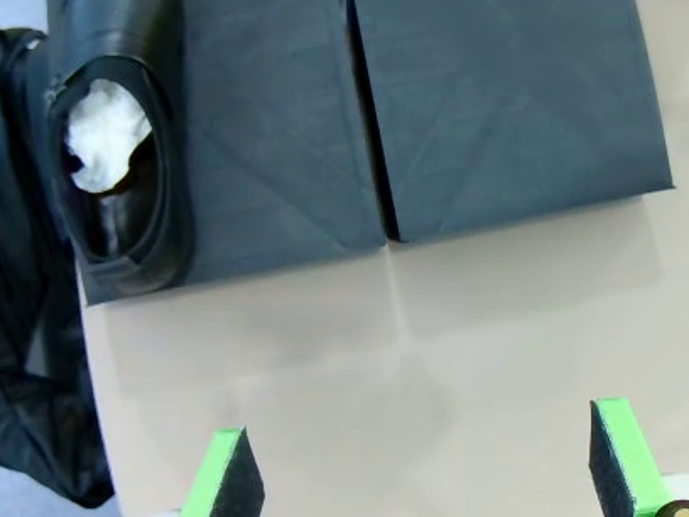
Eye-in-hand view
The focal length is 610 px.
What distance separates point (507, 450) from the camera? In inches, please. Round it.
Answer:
Approximately 17 inches.
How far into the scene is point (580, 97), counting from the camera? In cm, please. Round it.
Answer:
Approximately 41 centimeters.
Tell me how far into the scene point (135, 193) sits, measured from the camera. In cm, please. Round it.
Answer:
Approximately 35 centimeters.
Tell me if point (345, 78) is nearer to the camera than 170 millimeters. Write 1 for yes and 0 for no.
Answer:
0
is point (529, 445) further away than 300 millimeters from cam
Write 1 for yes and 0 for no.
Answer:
1
